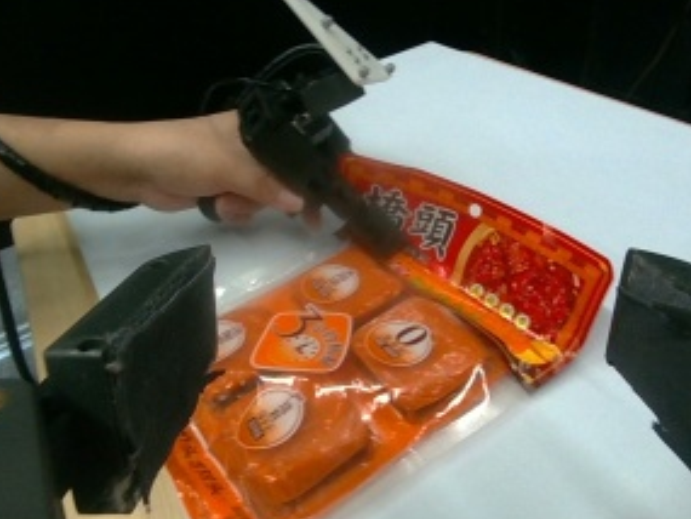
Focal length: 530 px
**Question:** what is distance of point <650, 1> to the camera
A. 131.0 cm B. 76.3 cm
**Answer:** A

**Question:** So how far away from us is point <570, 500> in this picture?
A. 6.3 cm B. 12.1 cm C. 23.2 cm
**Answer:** C

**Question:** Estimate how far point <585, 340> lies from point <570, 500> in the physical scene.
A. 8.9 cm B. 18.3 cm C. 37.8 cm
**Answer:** A

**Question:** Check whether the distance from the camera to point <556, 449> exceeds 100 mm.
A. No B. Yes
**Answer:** B

